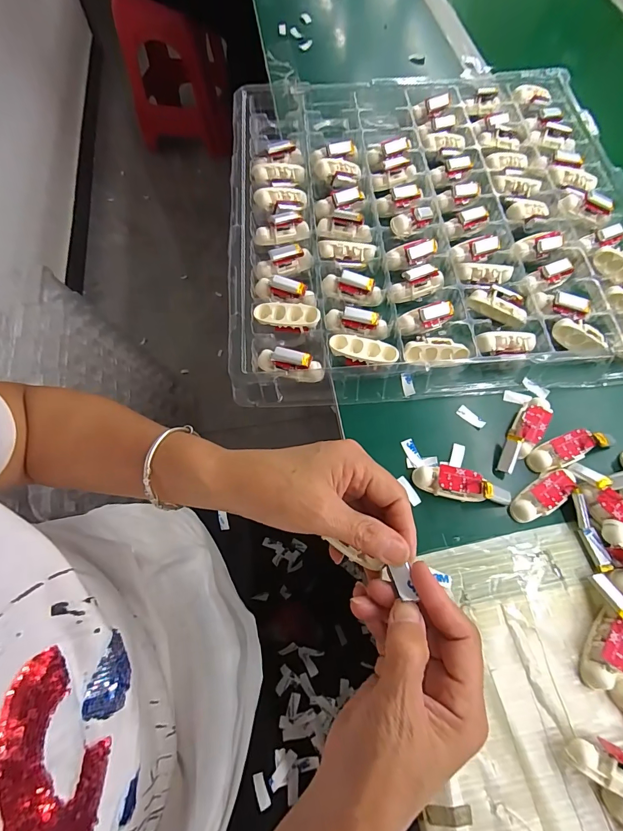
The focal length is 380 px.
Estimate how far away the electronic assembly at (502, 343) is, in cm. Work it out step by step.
Edges: (476, 344), (536, 341)
Actual size: about 5.8 cm
Size in the image = sqrt((536 - 476)^2 + (344 - 341)^2) = 60 px
Depth = focal length * actual size / size in the image = 380 * 5.8 / 60 = 36.7 cm
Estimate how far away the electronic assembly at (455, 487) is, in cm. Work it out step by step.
Edges: (411, 472), (510, 496)
Actual size: about 8.7 cm
Size in the image = sqrt((510 - 411)^2 + (496 - 472)^2) = 102 px
Depth = focal length * actual size / size in the image = 380 * 8.7 / 102 = 32.4 cm
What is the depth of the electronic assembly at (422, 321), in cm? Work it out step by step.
Edges: (397, 329), (454, 309)
Actual size: about 6.0 cm
Size in the image = sqrt((454 - 397)^2 + (329 - 309)^2) = 60 px
Depth = focal length * actual size / size in the image = 380 * 6.0 / 60 = 38.0 cm
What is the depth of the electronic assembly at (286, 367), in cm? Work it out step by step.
Edges: (258, 355), (324, 373)
Actual size: about 6.5 cm
Size in the image = sqrt((324 - 258)^2 + (373 - 355)^2) = 68 px
Depth = focal length * actual size / size in the image = 380 * 6.5 / 68 = 36.3 cm
